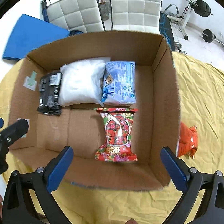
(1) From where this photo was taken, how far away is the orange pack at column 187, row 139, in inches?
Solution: 7.7 inches
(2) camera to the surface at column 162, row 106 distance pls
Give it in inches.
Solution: 7.6 inches
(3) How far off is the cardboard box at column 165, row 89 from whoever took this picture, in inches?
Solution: 7.0 inches
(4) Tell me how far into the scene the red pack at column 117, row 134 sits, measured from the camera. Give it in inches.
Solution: 8.6 inches
